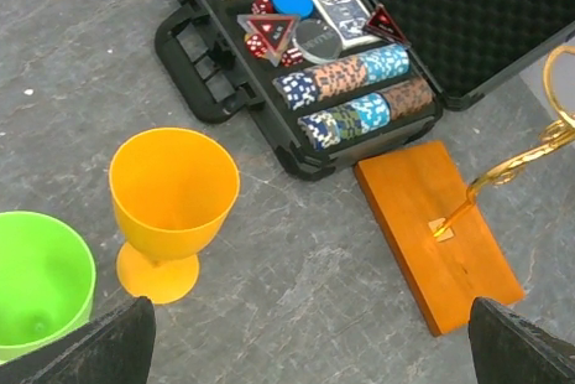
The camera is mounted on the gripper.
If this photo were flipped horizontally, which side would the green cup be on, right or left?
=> Right
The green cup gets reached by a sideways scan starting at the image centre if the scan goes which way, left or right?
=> Left
